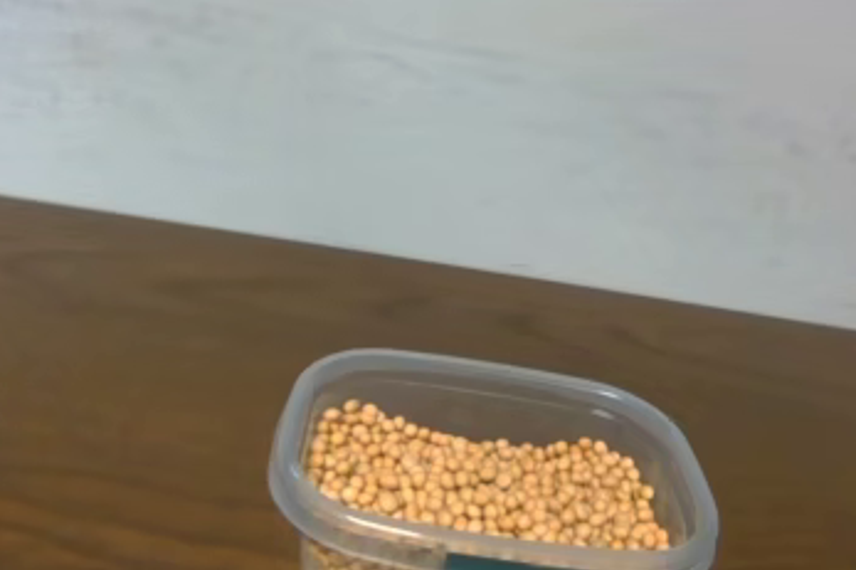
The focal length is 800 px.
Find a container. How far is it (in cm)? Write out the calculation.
Location: (373, 556)
Edge pixels: (270, 484), (715, 537)
Span in the image = sqrt((715 - 270)^2 + (537 - 484)^2) = 448 px
Actual span ≈ 15.3 cm
Depth = focal length * actual span / span in the image = 800 * 15.3 / 448 = 27.3 cm
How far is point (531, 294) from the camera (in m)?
0.599
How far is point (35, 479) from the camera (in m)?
0.349
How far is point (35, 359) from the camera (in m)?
0.429
